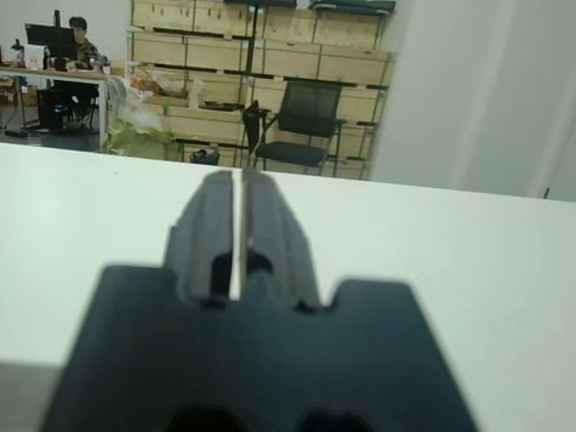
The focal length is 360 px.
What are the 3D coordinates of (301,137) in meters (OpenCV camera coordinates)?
(0.079, -0.481, 2.215)

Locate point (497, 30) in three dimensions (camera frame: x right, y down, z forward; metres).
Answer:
(1.065, -0.949, 1.962)

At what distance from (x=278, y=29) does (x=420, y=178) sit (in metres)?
1.290

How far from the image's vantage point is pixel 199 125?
220.9 centimetres

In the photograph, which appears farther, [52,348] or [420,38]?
[420,38]

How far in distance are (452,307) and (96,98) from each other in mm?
3187

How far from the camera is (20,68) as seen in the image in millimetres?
2336

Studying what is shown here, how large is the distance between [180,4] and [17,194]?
227.8 centimetres

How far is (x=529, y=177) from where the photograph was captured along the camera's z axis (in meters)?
2.134

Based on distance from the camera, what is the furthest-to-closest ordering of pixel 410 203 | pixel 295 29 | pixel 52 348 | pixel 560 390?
1. pixel 295 29
2. pixel 410 203
3. pixel 560 390
4. pixel 52 348

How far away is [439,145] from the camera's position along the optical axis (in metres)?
2.179

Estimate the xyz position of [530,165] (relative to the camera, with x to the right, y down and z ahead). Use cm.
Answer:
(129.1, -27.3, 211.3)

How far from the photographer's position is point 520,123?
81.18 inches

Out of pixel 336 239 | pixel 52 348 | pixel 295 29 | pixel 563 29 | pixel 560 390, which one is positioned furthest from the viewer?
pixel 295 29

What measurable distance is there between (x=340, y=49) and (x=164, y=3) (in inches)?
45.93

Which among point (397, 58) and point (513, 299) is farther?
point (397, 58)

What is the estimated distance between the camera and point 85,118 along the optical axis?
9.427 ft

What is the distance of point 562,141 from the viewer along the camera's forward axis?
1999 mm

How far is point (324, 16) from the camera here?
2.292 metres

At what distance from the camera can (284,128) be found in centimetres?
217.8

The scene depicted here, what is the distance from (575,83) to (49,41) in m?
3.379

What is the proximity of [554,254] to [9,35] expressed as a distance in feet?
15.903

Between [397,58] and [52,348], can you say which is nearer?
[52,348]
